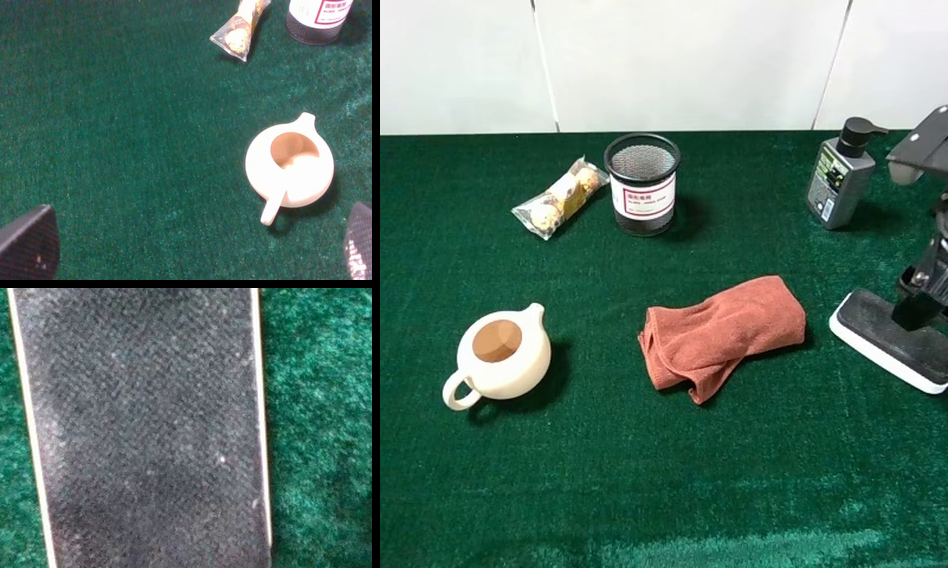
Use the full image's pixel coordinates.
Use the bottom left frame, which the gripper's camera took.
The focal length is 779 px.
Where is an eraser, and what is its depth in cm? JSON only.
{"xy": [131, 331], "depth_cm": 17.3}
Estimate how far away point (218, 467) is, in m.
0.185
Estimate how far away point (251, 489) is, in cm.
18.7
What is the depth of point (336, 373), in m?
0.216
